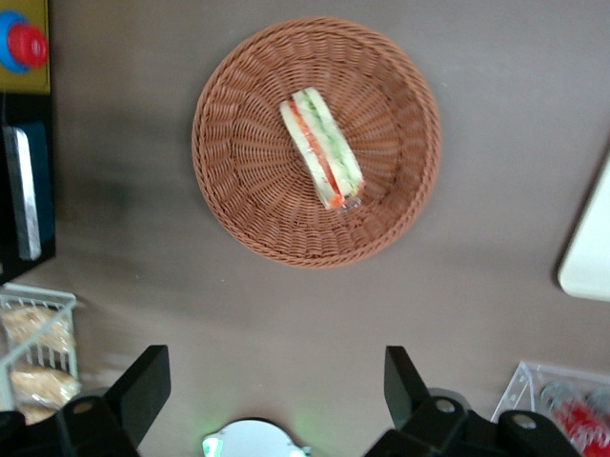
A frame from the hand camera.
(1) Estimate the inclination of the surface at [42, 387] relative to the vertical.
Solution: Approximately 86°.
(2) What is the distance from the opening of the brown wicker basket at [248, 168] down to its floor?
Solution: Approximately 0.044 m.
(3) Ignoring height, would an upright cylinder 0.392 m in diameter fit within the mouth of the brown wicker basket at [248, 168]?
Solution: No.
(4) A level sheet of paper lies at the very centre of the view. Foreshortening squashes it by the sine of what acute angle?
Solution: Approximately 69°.
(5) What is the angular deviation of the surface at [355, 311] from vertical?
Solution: Approximately 90°.
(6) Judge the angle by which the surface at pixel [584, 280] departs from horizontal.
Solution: Approximately 2°.
